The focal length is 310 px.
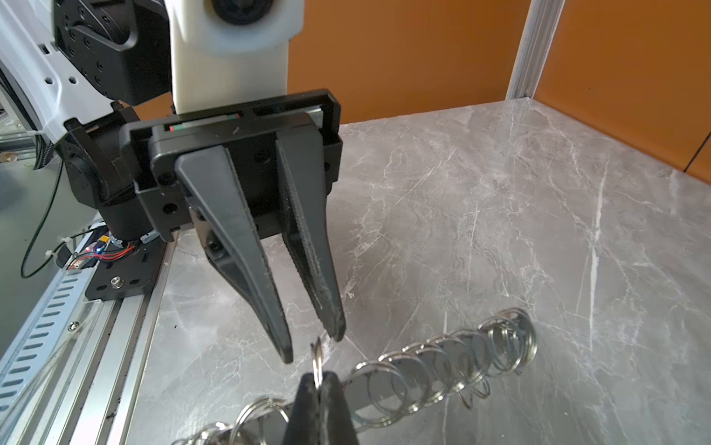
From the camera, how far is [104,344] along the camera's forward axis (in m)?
0.281

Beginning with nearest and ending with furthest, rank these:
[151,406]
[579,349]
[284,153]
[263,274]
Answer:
[263,274], [284,153], [151,406], [579,349]

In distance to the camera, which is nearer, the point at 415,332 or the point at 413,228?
the point at 415,332

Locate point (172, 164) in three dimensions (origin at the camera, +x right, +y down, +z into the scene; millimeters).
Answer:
(-76, -22, 120)

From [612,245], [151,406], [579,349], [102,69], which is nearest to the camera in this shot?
[102,69]

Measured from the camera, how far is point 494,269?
356 mm

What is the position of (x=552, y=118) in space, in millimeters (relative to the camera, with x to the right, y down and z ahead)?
(373, -188, 645)

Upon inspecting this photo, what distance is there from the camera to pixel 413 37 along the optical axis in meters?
0.636

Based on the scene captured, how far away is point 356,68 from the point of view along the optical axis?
2.072 ft

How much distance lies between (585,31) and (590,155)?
0.251 meters

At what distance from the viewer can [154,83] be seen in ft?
0.643

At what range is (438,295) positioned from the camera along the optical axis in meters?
0.329

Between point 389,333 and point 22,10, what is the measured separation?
41.9 centimetres

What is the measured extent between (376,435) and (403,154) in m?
0.401

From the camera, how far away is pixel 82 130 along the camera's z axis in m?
0.273

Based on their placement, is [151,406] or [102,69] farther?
[151,406]

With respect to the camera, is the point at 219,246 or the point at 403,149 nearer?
the point at 219,246

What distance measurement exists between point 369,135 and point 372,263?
31.4cm

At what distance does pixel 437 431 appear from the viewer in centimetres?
24.1

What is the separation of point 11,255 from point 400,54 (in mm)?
705

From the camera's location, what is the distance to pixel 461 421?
0.246 m

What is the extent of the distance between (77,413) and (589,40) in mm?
883

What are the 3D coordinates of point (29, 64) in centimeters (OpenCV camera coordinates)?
(-29.5, -13.4, 24.5)
